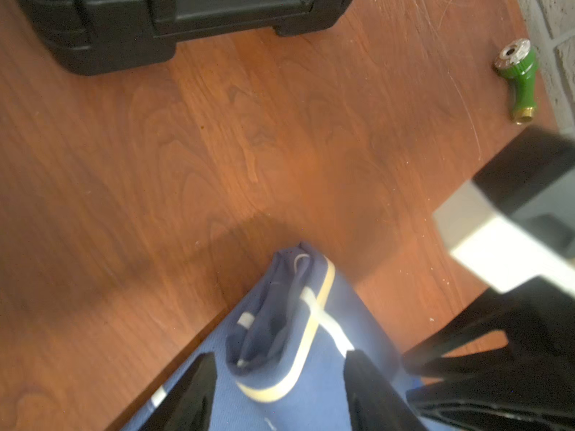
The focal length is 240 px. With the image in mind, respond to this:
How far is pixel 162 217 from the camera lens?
6.72 inches

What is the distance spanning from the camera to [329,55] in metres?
0.244

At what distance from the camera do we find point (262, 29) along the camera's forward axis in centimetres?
21.6

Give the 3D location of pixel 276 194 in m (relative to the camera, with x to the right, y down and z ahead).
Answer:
(-0.010, -0.017, 0.207)

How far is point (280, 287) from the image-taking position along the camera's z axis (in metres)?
0.170

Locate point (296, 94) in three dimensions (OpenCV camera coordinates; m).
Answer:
(0.008, -0.105, 0.225)

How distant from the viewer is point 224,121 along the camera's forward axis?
0.641ft

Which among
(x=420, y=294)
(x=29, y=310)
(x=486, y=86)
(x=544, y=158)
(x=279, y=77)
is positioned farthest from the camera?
(x=486, y=86)

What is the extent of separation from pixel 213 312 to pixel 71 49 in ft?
0.561

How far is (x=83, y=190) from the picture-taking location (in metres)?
0.154

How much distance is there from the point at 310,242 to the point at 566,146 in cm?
15.7

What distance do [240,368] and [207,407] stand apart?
0.062 m

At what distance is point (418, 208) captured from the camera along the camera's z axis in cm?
27.4

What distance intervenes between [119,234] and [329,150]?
0.598ft

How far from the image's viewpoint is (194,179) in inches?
7.16

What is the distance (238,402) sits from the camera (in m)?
0.177

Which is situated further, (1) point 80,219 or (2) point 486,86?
(2) point 486,86

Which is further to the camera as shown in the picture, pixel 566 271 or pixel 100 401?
pixel 100 401

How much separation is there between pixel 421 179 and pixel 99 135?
30.2 centimetres

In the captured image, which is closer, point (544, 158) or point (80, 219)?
point (544, 158)

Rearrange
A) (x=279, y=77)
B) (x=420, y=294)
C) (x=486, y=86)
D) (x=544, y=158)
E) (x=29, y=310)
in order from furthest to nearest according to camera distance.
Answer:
(x=486, y=86) > (x=420, y=294) > (x=279, y=77) > (x=29, y=310) > (x=544, y=158)

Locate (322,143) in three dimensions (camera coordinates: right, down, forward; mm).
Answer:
(33, -63, 231)

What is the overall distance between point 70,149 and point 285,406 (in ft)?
0.651
